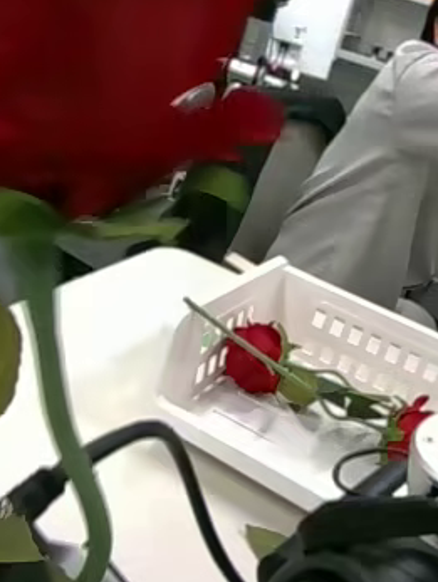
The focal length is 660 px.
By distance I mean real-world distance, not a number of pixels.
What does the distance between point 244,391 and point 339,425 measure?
0.369 feet

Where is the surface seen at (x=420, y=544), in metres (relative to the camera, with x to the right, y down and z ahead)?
(0.071, 0.089, 0.230)

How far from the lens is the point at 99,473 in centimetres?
60.2

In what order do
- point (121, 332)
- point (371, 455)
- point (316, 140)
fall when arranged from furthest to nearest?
point (316, 140) → point (121, 332) → point (371, 455)

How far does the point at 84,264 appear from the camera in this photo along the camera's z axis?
228.6cm

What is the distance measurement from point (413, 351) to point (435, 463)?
0.545m

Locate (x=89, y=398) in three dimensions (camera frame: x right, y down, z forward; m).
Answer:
(-0.131, 0.109, 0.694)

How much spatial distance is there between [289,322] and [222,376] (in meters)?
0.133

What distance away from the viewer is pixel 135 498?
1.920ft

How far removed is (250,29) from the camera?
6.752ft

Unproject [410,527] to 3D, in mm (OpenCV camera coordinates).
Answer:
(67, 83, 229)

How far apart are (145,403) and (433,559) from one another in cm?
50.6

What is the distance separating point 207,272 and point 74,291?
9.13 inches

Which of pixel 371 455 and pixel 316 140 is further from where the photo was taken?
pixel 316 140

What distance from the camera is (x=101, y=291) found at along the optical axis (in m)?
0.899

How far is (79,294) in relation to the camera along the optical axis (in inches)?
34.69

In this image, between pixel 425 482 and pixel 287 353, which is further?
pixel 287 353

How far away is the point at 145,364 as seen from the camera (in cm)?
76.9

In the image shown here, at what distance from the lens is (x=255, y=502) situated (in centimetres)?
61.1

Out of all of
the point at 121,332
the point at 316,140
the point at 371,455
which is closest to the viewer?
the point at 371,455

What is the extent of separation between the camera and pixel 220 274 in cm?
104.4

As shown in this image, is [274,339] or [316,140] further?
[316,140]

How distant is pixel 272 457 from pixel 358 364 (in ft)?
0.662
